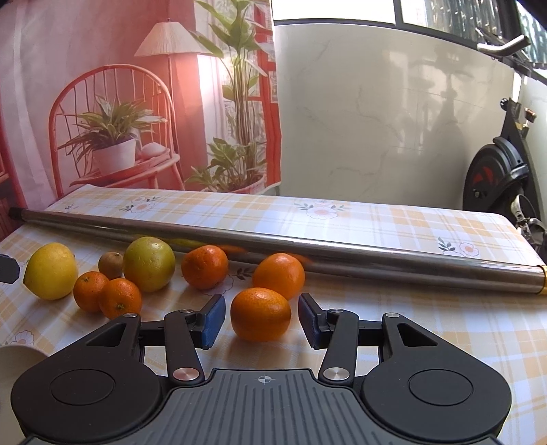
Operator: Give me the range from the camera to the spot at [324, 103]. Tell me briefly.
Robot: Roughly 1.07 m.
Operator: The spot at [396, 40] or the spot at [437, 223]: which one is farther away from the camera? Answer in a sentence.
Robot: The spot at [396, 40], it's more distant.
Operator: Camera-to-spot at [203, 109] range? Answer in a sentence.
Robot: The depth is 0.79 m.
